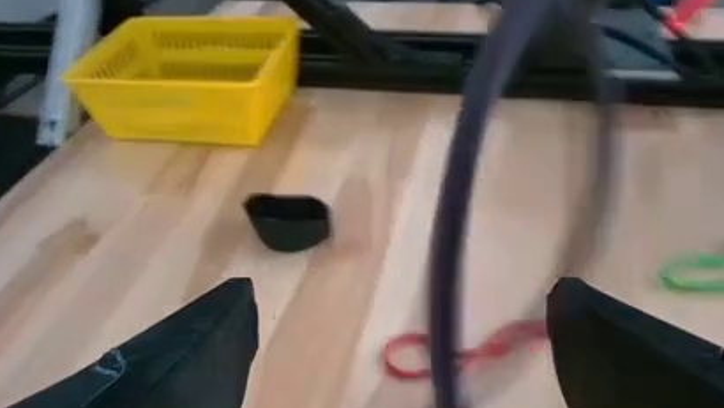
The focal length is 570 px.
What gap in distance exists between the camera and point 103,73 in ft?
1.412

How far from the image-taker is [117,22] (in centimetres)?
47.6

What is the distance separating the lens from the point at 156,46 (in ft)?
1.591

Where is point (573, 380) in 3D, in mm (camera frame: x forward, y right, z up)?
(95, 35, -29)

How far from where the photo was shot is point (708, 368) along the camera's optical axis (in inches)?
2.79

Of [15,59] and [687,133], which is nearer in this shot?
[687,133]

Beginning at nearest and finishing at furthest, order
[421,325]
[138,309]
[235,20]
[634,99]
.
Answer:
[421,325] → [138,309] → [634,99] → [235,20]

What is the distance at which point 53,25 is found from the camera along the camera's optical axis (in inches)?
22.22

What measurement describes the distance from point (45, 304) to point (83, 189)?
0.107 metres

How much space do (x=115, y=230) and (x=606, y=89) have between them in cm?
35.1

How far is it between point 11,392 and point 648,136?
1.315 ft

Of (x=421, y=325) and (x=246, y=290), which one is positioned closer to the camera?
(x=246, y=290)

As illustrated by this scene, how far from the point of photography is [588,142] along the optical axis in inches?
15.15

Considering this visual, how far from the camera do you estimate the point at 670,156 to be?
0.368 m

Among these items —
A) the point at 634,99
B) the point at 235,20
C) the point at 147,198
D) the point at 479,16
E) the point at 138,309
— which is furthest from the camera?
the point at 479,16

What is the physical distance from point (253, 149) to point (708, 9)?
1.411 ft

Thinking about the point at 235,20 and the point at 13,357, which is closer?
the point at 13,357

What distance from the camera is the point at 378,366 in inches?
10.33

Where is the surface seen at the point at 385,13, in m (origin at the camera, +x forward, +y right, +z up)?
(0.597, 0.025, 0.197)

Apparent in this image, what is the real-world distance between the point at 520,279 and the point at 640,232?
78mm

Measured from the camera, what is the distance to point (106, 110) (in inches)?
16.24

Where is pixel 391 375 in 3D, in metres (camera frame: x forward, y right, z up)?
(0.258, 0.013, -0.077)

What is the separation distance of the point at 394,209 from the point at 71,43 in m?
0.294
